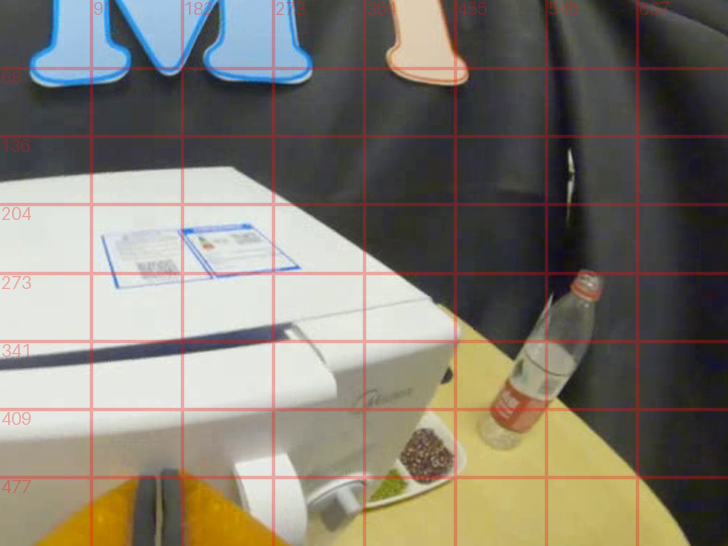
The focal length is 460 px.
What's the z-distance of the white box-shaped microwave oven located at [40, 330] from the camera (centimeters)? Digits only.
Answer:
12.7
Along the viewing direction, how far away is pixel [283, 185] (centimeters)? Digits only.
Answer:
60.2
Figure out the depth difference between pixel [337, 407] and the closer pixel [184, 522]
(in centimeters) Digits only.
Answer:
7.6
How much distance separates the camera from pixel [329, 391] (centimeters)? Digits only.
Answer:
15.5
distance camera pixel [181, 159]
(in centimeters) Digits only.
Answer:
50.0
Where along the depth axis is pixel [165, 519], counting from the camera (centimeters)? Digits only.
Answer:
9.7
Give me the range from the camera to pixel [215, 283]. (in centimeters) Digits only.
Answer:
18.6
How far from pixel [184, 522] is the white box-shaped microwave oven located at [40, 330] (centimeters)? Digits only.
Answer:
9.3
